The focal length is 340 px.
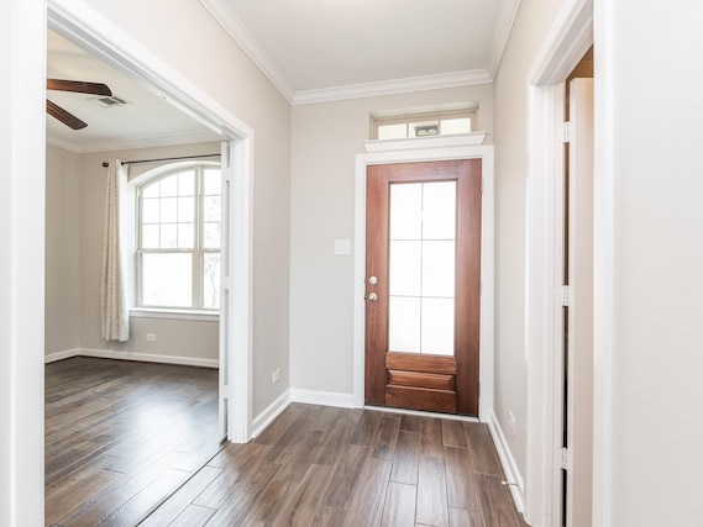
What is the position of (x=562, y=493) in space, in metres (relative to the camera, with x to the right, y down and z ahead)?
(0.98, 1.07, 1.65)

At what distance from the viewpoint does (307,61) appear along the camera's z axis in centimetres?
264

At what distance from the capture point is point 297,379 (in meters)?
3.15

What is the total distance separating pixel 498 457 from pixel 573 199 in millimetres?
1697

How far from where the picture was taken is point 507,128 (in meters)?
2.34

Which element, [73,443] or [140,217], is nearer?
[73,443]

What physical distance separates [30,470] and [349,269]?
7.63ft

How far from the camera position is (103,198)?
14.5ft

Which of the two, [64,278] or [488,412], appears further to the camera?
[64,278]

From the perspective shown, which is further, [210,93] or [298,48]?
[298,48]

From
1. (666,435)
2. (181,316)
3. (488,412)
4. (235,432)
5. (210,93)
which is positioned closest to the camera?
(666,435)

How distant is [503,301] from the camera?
2.47 metres

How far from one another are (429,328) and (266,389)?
1.43 metres

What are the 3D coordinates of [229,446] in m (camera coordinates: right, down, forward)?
(-0.85, 1.26, 2.33)

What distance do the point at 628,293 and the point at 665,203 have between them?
24cm

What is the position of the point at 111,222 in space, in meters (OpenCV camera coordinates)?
(-3.07, -0.52, 4.25)

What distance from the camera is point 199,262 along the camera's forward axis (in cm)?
434

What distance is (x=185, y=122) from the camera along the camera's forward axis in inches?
150

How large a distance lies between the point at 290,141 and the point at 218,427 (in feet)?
8.23

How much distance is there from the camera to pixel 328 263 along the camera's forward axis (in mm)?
3098

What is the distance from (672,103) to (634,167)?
0.17m

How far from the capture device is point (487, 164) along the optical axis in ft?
9.29

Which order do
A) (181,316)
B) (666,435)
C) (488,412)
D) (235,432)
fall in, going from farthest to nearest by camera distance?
(181,316)
(488,412)
(235,432)
(666,435)
